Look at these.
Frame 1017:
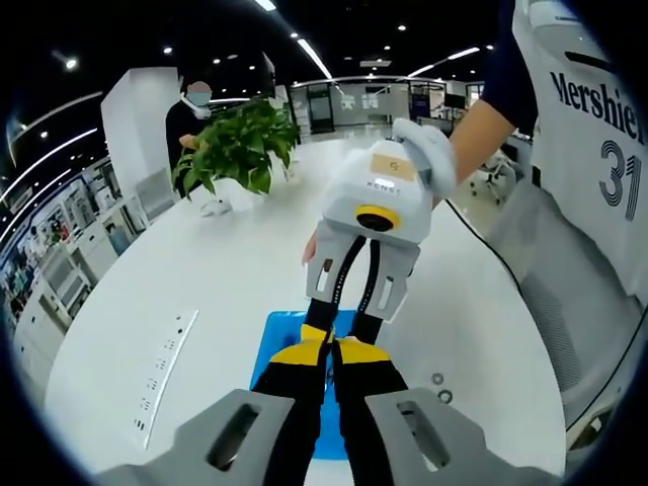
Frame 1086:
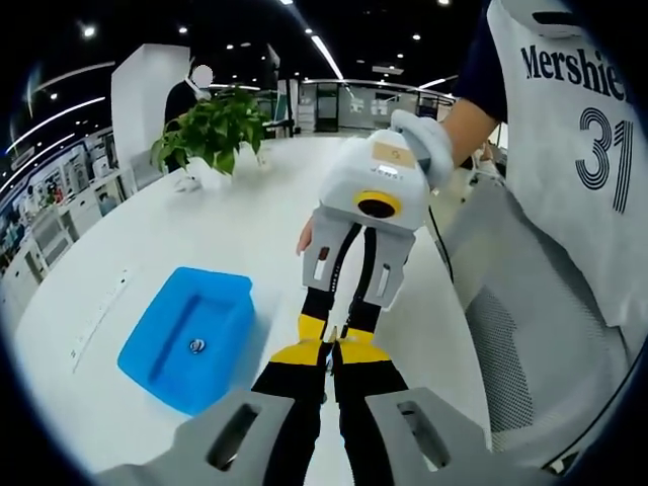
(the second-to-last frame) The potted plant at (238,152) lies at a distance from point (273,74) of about 151.8 centimeters.
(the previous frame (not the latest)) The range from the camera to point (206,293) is 36.2 centimeters.
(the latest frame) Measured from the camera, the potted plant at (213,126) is 44.7 centimeters away.
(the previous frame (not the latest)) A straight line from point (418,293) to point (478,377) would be 16.5 centimeters long.
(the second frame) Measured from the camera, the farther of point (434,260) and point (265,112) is point (265,112).
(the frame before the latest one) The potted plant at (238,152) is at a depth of 48.3 centimeters.
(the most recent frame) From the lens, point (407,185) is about 11.4 centimeters away.
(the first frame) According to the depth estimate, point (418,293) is 30.7 centimeters from the camera.
